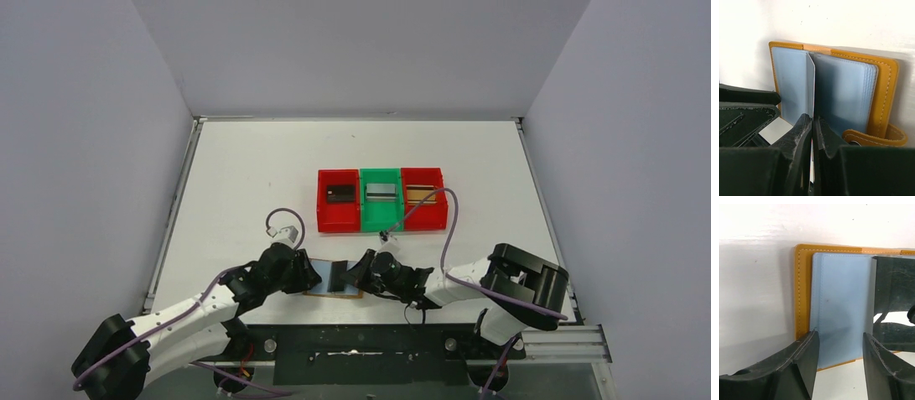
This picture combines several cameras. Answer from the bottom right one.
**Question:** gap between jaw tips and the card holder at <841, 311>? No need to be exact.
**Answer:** About 2 cm.

